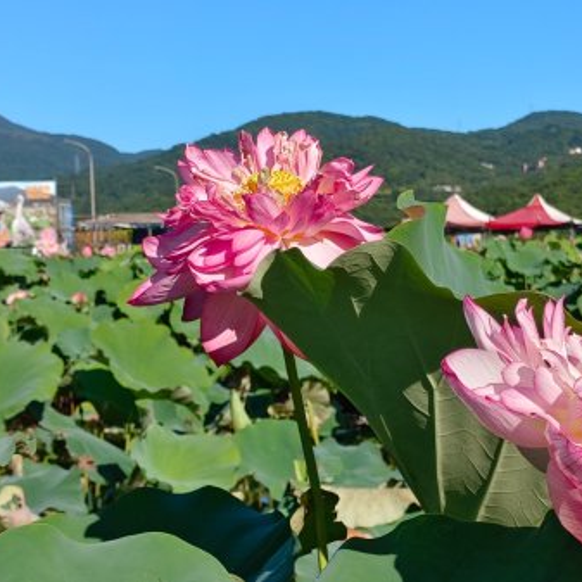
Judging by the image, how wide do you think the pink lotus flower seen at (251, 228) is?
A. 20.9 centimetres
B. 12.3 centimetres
A. 20.9 centimetres
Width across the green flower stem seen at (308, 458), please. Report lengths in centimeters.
0.8 centimetres
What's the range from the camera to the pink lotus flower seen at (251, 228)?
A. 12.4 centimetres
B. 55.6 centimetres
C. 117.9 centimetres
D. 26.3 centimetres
C. 117.9 centimetres
